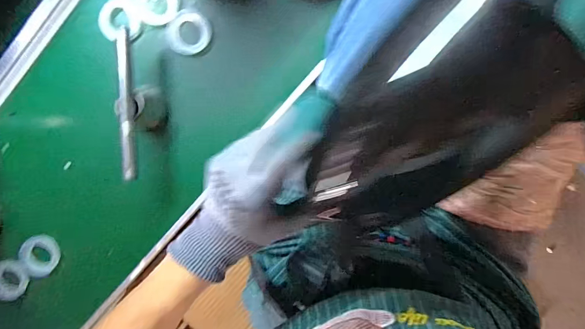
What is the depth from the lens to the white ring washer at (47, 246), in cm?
57.6
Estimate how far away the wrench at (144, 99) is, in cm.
49.8
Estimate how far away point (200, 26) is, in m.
0.51
